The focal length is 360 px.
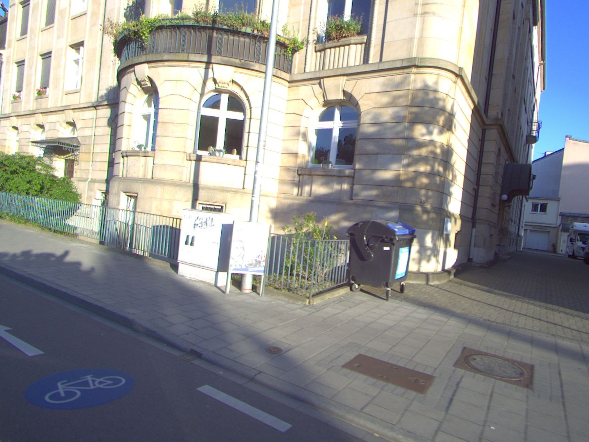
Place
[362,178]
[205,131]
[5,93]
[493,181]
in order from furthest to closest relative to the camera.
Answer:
[5,93] > [205,131] > [493,181] > [362,178]

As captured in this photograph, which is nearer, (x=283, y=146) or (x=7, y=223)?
(x=283, y=146)

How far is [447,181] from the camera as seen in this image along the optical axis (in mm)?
9474

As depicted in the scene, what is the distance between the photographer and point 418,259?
8.99m

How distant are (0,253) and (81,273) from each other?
2765 mm

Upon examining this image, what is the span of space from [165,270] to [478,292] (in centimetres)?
726

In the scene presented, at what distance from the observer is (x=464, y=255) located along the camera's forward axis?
1213 centimetres

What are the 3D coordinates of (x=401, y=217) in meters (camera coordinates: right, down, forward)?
(2.74, -0.09, 9.06)

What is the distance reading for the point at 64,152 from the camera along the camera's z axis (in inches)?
803

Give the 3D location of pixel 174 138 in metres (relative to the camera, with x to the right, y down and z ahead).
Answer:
(-3.47, -2.31, 10.91)

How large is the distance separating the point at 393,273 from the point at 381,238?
68cm

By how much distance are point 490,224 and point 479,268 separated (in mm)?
2103

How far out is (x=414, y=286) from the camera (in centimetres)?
835

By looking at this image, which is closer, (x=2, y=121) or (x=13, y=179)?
(x=13, y=179)

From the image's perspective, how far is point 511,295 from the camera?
8.33m

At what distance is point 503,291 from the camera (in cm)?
883

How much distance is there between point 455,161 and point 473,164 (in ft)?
9.01

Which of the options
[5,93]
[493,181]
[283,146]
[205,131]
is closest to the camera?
[283,146]

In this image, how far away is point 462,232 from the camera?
11.4m

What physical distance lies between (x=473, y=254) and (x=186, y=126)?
10495 millimetres

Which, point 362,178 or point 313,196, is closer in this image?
point 362,178

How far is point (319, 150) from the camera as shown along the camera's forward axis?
1352 cm

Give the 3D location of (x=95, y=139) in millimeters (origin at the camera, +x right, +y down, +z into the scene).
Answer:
(-9397, -3699, 18009)
